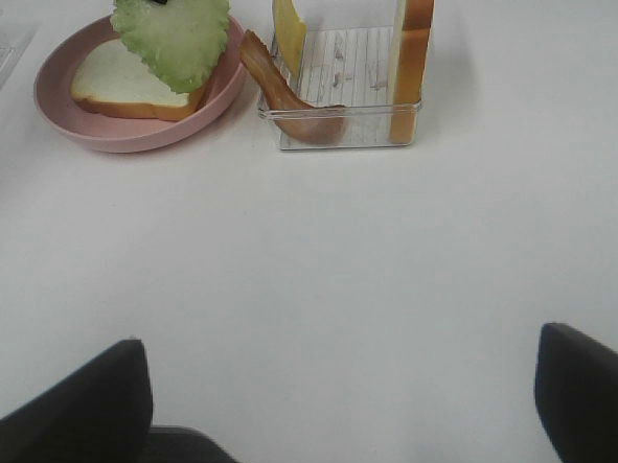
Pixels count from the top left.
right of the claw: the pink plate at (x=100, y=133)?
no
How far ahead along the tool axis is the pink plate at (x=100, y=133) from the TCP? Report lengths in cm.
39.0 cm
